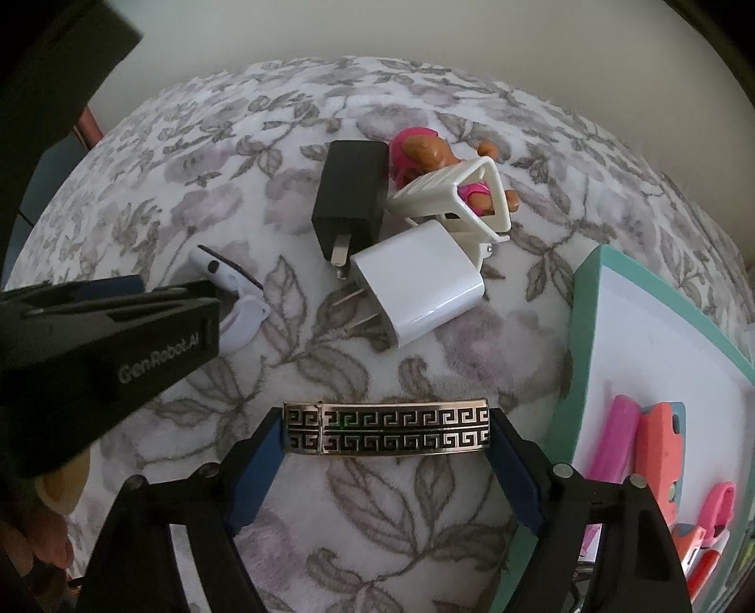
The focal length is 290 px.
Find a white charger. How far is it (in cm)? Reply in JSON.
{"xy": [420, 279], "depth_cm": 10.9}
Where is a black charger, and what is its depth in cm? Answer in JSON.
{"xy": [347, 216], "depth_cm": 10.8}
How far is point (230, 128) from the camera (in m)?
0.201
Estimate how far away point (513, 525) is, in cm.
9.7
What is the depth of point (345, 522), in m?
0.100
